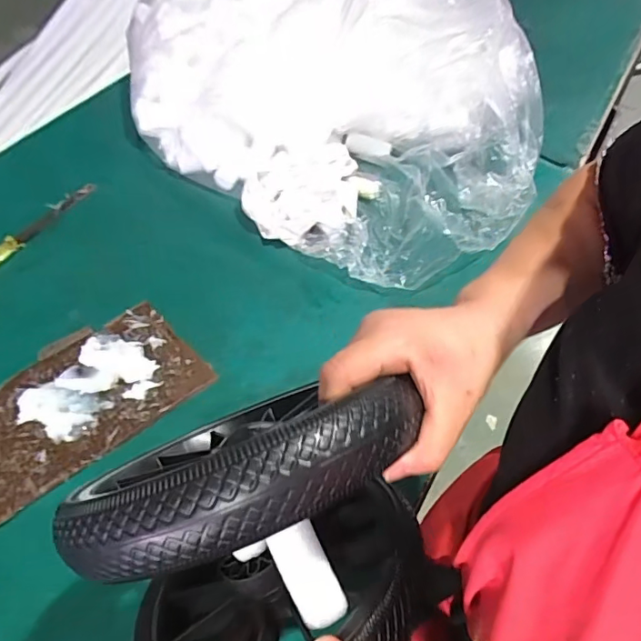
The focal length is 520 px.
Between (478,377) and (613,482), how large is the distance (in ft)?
0.385

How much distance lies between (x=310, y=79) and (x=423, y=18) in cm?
18.6

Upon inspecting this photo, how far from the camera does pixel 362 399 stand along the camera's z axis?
0.865ft

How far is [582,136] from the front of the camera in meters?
0.866

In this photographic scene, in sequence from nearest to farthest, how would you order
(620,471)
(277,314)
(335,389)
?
(620,471) → (335,389) → (277,314)

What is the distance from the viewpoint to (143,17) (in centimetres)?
89.9

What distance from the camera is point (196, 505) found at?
226mm

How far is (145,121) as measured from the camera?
0.826 metres

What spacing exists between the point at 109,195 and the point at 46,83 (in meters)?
0.935

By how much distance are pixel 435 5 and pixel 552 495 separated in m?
0.771

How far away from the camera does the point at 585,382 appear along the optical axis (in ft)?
0.707

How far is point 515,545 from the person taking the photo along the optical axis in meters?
0.215

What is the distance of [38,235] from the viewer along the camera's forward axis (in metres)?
0.733

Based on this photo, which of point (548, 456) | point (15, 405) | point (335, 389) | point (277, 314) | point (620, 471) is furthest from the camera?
point (277, 314)

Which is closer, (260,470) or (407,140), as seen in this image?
(260,470)

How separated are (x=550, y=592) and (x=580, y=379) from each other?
0.091m

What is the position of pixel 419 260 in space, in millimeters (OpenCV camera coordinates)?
(133, -76, 688)

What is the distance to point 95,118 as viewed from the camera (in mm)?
898

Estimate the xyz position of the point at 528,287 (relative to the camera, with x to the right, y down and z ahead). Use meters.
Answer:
(0.135, -0.020, 0.327)

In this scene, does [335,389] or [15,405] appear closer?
[335,389]

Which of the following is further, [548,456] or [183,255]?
[183,255]

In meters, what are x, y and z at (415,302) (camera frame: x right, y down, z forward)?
(0.130, -0.021, 0.690)

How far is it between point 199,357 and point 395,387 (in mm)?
386
